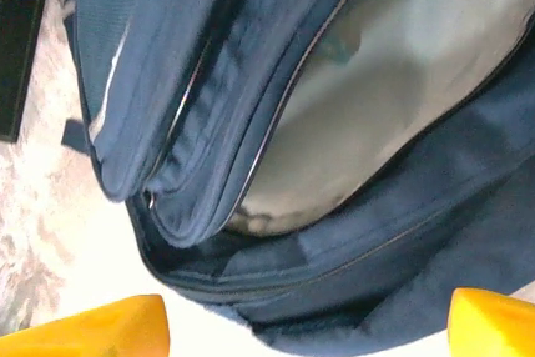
in-plane offset from the gripper axis to the bag at x=385, y=65 (cm; count right and up as positive):
(3.4, 0.6)
the bag at x=385, y=65 range from camera (cm):
21.1
